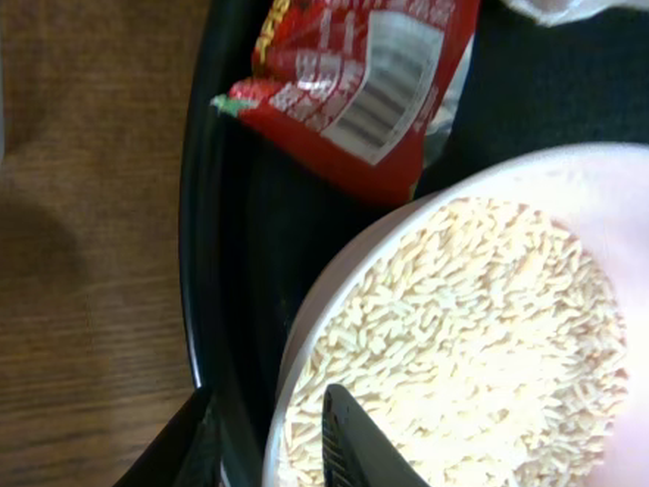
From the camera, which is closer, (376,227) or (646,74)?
(376,227)

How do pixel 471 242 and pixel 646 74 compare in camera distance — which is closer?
pixel 471 242

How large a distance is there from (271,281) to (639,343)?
3.89 inches

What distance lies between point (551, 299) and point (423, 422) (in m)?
0.046

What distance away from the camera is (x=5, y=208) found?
0.109m

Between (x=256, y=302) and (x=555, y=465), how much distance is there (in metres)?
0.093

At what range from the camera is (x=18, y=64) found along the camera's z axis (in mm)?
106

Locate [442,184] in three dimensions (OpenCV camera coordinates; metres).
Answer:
(0.032, -0.016, 0.134)

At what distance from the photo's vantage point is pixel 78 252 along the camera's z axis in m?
0.115

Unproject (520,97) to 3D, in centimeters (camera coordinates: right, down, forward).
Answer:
(5.3, -4.0, 13.6)

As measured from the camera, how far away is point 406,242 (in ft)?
0.377

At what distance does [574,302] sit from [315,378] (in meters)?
0.072

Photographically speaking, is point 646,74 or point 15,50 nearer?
point 15,50

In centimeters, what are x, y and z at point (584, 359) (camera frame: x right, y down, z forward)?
(6.9, 3.1, 13.5)

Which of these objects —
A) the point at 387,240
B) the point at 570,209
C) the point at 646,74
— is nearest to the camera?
the point at 387,240

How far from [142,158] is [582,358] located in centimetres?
12.7

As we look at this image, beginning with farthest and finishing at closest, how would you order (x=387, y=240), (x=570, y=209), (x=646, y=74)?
(x=646, y=74) > (x=570, y=209) > (x=387, y=240)

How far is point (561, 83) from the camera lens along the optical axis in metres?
0.139

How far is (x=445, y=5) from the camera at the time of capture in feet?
0.356

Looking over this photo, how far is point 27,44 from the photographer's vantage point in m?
0.106

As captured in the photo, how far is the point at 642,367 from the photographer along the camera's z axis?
135mm

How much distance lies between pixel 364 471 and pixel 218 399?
0.190 feet

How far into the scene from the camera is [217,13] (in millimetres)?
96
